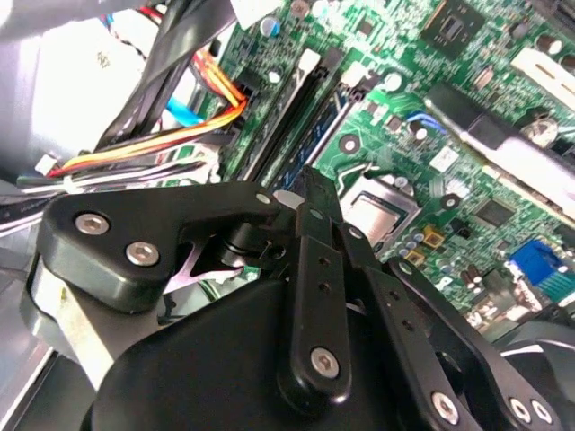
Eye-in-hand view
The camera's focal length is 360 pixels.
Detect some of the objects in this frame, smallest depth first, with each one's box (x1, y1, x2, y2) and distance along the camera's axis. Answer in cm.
- black flat cable: [97, 0, 235, 148]; 10.4 cm
- black flat cable: [96, 0, 193, 151]; 13.3 cm
- multicolored wire bundle: [48, 51, 247, 178]; 13.5 cm
- black flat cable: [133, 58, 190, 135]; 14.3 cm
- green motherboard: [221, 0, 575, 328]; 22.3 cm

